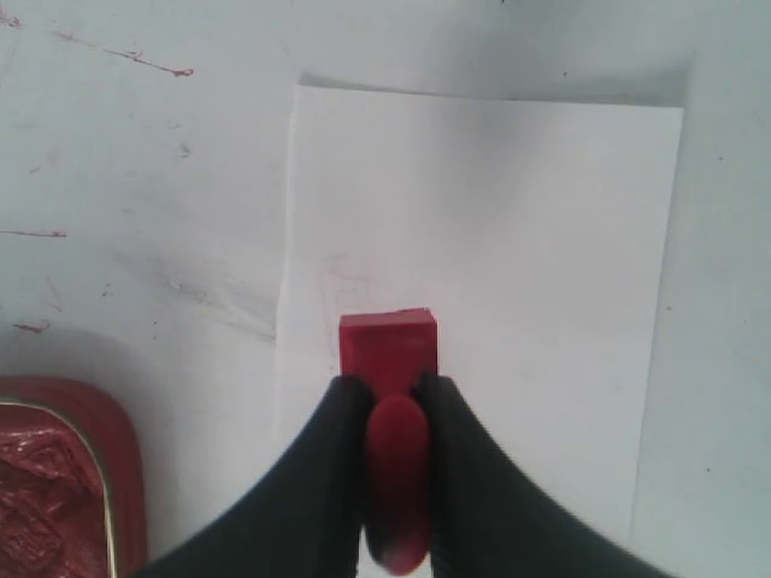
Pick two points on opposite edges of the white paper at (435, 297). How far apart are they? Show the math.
Real size ~ 10.7 cm
Edges: (283, 278), (652, 325)
Size in the image = sqrt((652 - 283)**2 + (325 - 278)**2) = 372 px
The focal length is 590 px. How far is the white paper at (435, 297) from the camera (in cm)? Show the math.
Distance = focal length * real size / size in the image = 590 * 10.7 / 372 = 17.0 cm
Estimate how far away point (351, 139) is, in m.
0.170
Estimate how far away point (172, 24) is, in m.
0.168
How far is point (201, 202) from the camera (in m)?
0.171
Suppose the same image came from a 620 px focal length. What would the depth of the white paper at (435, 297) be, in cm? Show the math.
Distance = focal length * real size / size in the image = 620 * 10.7 / 372 = 17.8 cm
